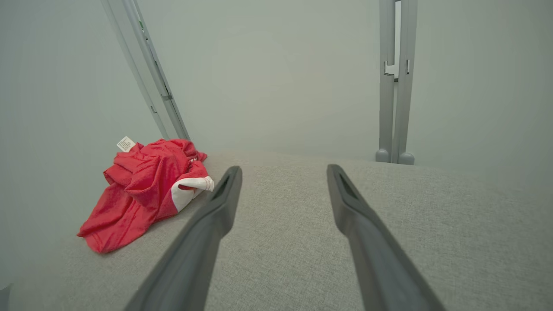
how much farther is the point at (133, 100) compared to the garment at (143, 190)
Answer in mm.
Answer:
653 millimeters
From the camera, how far is the point at (341, 277), in mm?
Answer:
206 millimeters
Give me the depth of the point at (205, 86). Answer in mm.
Answer:
947 millimeters
